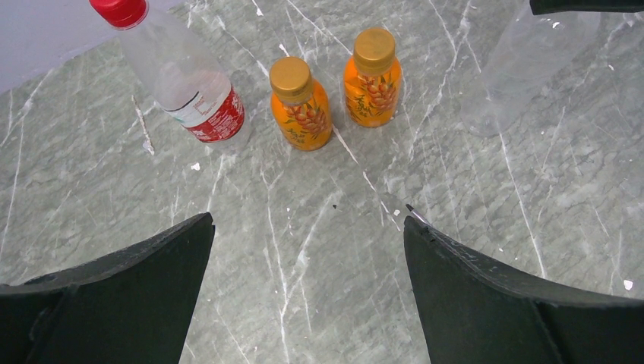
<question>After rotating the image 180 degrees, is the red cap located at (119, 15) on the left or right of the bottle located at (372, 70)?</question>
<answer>right</answer>
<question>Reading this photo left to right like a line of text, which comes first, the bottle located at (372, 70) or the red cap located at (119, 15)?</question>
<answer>the red cap</answer>
